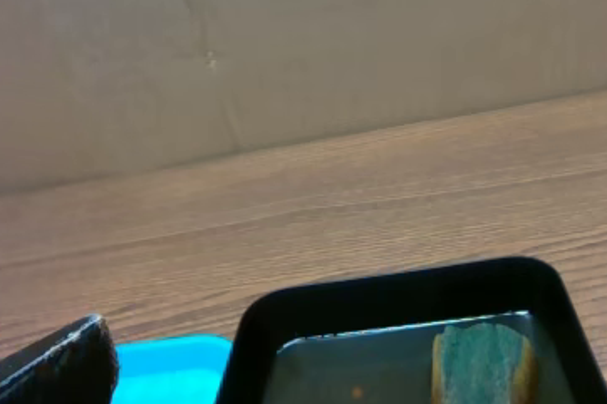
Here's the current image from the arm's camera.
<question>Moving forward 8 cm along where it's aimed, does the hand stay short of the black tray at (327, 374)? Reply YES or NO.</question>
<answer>YES</answer>
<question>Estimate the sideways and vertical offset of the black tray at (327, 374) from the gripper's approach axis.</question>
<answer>To line the gripper up with the black tray at (327, 374) in its own frame, it should move 2.8 cm to the left and 18.7 cm down.</answer>
